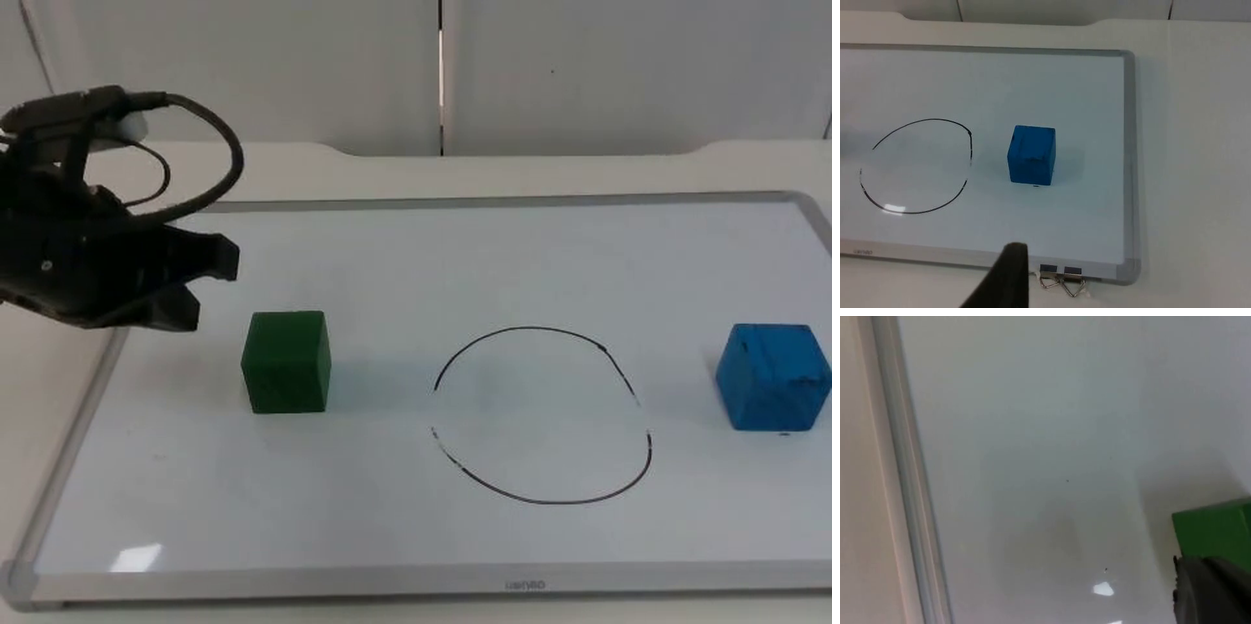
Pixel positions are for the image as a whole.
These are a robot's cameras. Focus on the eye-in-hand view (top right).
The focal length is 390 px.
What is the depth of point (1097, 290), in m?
0.385
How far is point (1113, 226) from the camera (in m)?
0.424
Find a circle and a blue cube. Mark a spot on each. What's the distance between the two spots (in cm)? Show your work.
Circle: at (914, 165), depth: about 49.7 cm
Blue cube: at (1031, 154), depth: about 43.0 cm
Offset in the image plane: about 15.1 cm
Depth offset = 49.7 - 43.0 = 6.7 cm
Total distance = sqrt(offset in the image plane^2 + depth offset^2) = sqrt(15.1^2 + 6.7^2) = 16.5 cm
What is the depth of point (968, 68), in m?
0.623
